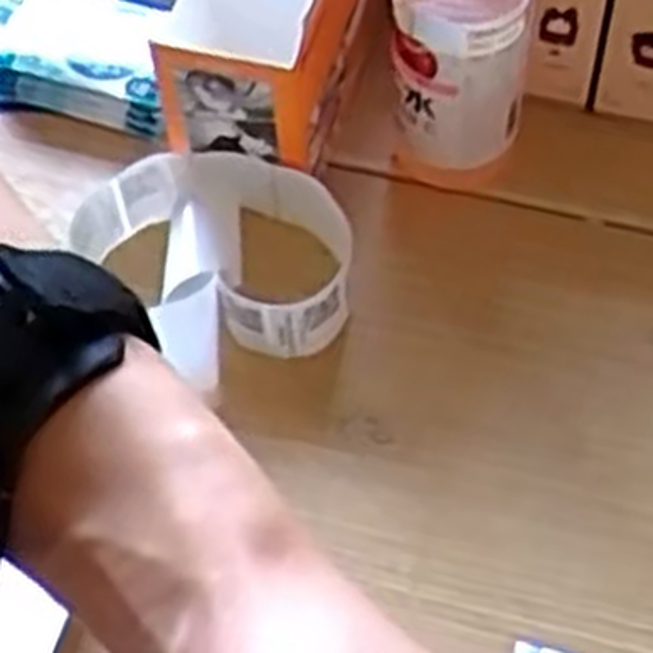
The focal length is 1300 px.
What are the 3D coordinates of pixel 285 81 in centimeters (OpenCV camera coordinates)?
(-1.9, -11.2, 59.4)

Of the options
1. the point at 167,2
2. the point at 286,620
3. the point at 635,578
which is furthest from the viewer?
the point at 167,2

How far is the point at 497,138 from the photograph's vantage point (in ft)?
2.165

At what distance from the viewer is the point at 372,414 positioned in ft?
2.092

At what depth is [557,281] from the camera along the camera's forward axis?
659mm

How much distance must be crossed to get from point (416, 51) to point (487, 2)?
4.0 cm

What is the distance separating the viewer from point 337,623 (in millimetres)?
231

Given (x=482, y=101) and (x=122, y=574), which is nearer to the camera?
(x=122, y=574)

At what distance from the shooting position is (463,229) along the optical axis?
680 millimetres

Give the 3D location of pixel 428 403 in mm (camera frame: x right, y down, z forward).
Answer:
(50, 37, 637)

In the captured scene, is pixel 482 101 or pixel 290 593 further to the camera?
pixel 482 101

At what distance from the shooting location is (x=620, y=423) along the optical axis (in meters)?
0.622

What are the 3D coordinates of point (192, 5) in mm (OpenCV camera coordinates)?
(-75, -179, 724)

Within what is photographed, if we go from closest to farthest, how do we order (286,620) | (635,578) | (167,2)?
(286,620), (635,578), (167,2)

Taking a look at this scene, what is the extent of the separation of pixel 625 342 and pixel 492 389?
0.071 metres

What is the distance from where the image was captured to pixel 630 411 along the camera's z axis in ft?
2.049

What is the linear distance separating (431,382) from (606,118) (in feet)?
0.635

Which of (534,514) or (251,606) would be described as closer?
(251,606)

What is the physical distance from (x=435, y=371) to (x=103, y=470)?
0.404 m

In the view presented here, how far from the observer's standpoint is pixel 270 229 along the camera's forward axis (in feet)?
2.232

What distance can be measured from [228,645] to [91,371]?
0.209ft

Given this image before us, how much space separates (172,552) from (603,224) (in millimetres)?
485

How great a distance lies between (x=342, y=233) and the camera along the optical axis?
2.075ft
